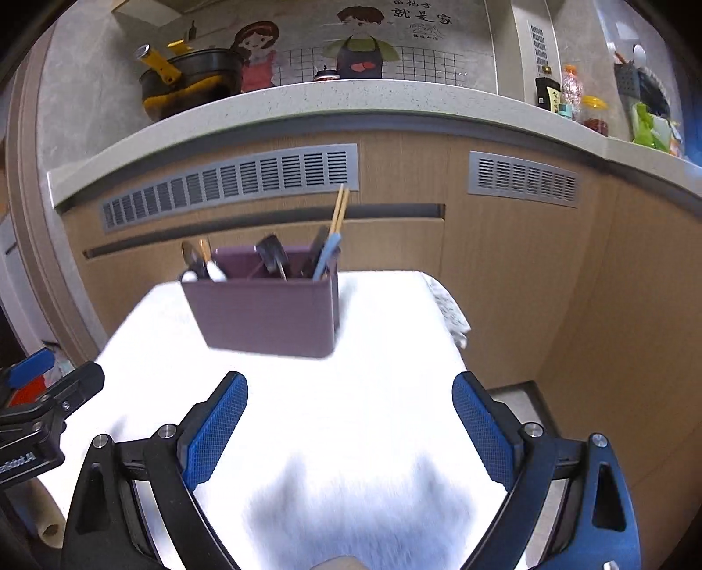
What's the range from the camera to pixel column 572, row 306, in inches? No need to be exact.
21 inches
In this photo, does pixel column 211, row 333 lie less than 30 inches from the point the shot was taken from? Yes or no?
yes
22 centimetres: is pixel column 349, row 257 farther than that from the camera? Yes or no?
yes
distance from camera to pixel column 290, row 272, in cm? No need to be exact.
33 centimetres
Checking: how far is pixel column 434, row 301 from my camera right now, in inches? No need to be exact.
16 inches
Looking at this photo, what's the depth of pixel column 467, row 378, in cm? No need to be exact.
10 centimetres
